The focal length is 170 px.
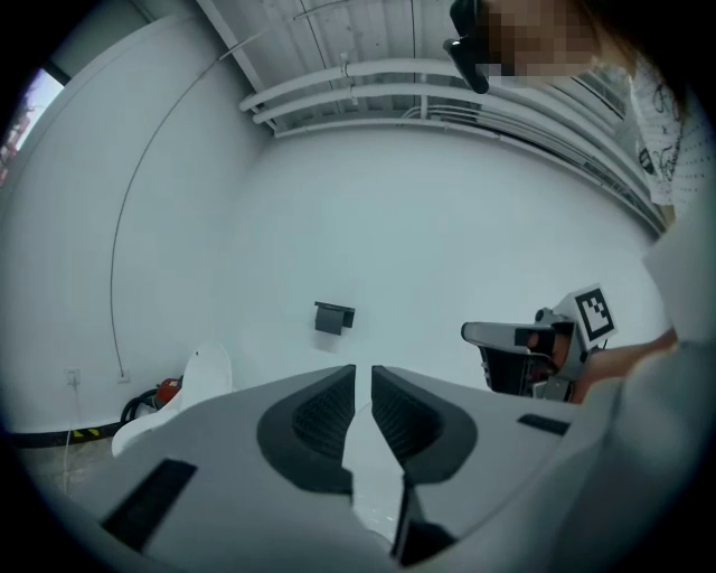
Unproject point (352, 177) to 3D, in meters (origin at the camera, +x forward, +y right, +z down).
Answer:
(1.007, -0.051, -0.713)

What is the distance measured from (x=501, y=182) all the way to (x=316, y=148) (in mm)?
1424

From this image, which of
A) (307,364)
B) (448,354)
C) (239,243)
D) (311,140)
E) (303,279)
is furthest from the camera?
(311,140)

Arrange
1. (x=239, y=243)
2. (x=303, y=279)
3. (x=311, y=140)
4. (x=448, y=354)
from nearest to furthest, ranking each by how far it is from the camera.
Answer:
(x=448, y=354) → (x=303, y=279) → (x=239, y=243) → (x=311, y=140)

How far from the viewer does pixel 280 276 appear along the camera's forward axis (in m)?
0.935

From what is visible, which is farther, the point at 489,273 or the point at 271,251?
the point at 271,251

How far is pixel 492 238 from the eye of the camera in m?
0.788

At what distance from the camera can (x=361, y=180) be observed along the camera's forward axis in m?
0.990

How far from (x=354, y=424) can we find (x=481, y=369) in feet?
2.135

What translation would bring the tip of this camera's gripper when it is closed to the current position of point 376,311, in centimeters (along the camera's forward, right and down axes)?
(70.4, 7.0, 7.8)

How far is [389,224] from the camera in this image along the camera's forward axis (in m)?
0.894

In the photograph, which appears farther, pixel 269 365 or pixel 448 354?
pixel 269 365

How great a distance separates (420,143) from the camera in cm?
99.7

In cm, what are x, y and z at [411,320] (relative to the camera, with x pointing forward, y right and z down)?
(78.0, 24.2, 17.2)

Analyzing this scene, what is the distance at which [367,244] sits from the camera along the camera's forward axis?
89.1 cm

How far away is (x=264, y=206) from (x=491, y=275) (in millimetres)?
1527

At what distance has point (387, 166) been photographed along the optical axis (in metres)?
0.987

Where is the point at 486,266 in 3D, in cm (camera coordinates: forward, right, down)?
(76.7, 66.0, -9.4)

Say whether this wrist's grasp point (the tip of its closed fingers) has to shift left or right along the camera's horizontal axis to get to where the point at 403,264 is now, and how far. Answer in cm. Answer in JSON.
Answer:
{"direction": "right", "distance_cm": 20.9}

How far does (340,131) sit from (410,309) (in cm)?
153.8

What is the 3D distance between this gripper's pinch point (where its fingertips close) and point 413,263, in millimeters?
784

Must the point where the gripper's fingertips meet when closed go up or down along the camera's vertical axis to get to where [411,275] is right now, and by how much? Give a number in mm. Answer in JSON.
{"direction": "up", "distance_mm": 98}

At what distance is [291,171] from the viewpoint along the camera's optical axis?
1117 mm

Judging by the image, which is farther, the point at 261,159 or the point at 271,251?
the point at 261,159

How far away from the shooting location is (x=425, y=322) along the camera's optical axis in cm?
76.7

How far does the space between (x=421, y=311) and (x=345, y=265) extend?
17.78 inches

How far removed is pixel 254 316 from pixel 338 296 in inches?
21.49
